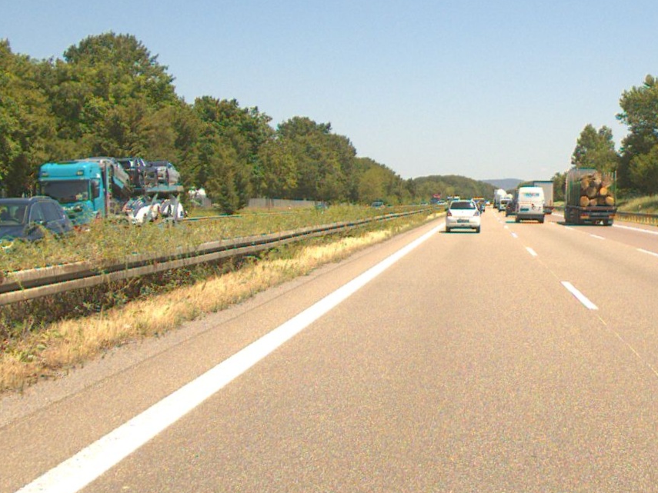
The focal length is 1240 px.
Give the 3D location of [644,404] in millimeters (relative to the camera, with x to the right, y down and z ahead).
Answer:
(2379, 1144, 9253)

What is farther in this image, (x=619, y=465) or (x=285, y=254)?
(x=285, y=254)

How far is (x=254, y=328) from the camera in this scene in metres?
15.2

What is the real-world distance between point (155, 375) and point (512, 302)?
8.71 m

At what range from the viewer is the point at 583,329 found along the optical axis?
14.7 metres

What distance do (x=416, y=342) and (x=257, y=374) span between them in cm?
277

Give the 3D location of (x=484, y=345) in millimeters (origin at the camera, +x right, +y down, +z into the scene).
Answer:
(1631, 1002, 13053)

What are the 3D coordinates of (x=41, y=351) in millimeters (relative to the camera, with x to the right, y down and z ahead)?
(-2761, 971, 12609)

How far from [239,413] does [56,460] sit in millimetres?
1840

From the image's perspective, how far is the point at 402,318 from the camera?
641 inches

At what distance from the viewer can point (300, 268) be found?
88.0ft

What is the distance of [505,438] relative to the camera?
7.91m

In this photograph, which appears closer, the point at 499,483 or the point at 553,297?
the point at 499,483

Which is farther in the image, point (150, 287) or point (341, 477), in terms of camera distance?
point (150, 287)

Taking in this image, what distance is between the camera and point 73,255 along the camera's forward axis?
15464mm

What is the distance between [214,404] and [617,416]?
3.03 meters

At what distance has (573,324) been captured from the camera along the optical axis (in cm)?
1526

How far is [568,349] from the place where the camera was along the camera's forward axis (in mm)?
12605

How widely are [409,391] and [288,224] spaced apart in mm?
21586

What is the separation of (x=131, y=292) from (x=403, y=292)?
4595mm

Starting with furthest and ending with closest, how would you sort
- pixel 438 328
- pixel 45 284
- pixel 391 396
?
pixel 438 328 → pixel 45 284 → pixel 391 396

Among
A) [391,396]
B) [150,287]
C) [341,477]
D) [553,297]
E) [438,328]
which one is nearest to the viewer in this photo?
[341,477]

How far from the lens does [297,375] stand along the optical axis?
10987mm
